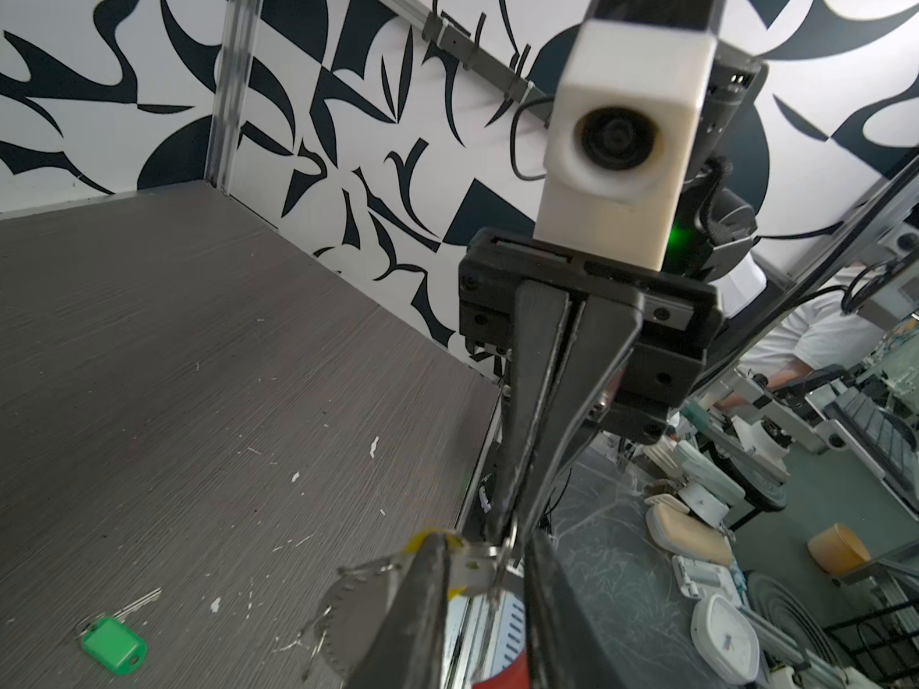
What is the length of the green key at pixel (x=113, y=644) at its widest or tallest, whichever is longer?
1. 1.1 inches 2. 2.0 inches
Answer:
2.
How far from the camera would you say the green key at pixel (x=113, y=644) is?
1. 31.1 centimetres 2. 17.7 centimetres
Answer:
1.
